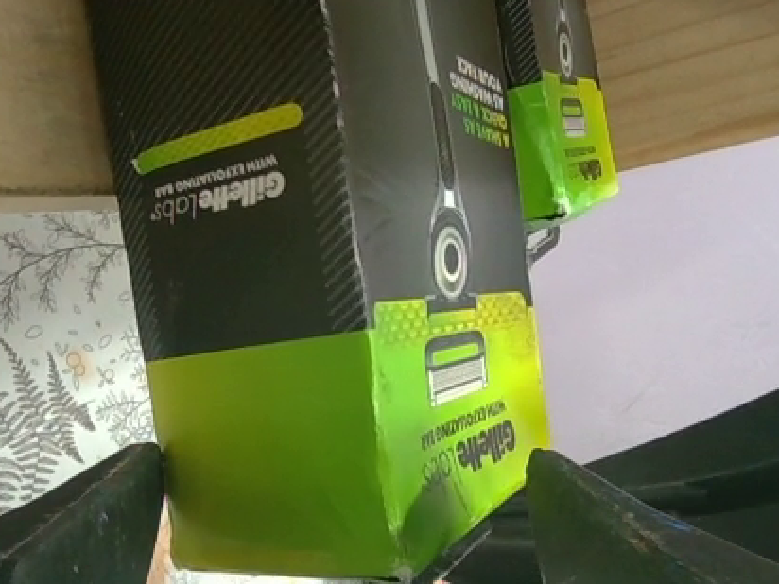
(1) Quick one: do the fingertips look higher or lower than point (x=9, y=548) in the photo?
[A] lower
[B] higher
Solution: B
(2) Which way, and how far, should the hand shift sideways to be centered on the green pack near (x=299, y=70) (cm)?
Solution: 0.7 centimetres to the left
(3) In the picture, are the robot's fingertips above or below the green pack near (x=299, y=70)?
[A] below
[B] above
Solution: A
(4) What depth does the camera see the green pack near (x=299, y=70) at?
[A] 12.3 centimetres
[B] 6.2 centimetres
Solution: A
